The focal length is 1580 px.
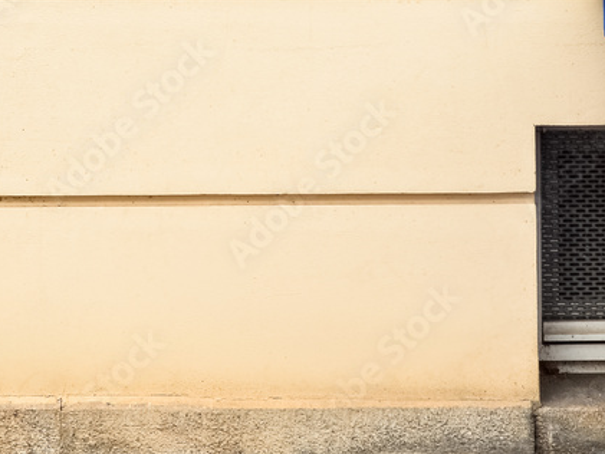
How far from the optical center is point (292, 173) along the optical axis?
4.67 m

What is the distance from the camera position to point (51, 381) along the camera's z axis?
481cm

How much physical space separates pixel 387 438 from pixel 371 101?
998mm

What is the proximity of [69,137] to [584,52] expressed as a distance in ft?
5.02

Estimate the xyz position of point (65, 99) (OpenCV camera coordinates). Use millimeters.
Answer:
(-692, -374, 4705)

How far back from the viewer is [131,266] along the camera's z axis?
187 inches

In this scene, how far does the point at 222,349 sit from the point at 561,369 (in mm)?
1055

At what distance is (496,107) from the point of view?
4592mm

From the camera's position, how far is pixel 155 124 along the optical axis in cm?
470

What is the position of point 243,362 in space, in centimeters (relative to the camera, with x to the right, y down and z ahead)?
(-17, 40, 475)

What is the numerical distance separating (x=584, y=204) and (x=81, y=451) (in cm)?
170

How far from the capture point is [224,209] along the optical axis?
4.71 metres

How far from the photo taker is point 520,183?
182 inches

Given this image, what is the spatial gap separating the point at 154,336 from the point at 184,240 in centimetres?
30

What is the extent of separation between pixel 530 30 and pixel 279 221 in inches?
36.6

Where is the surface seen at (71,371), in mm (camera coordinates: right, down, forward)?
(-685, 429, 4804)

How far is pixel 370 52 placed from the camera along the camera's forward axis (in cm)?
460

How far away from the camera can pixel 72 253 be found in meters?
4.76
